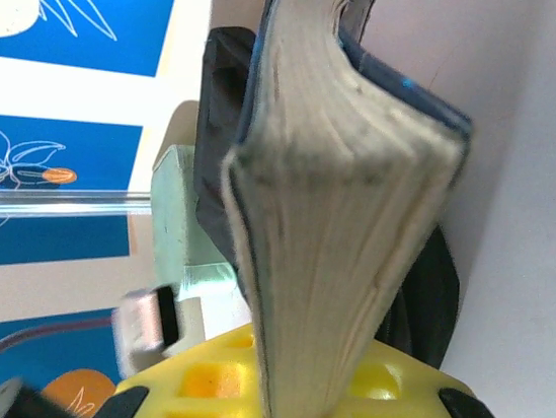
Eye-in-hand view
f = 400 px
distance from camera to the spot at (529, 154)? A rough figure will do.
about 23 cm
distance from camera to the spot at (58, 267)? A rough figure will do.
about 80 cm
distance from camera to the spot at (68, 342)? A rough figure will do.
about 76 cm
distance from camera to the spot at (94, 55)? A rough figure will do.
about 54 cm
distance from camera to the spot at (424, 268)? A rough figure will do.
about 27 cm
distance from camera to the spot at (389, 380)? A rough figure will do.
about 7 cm
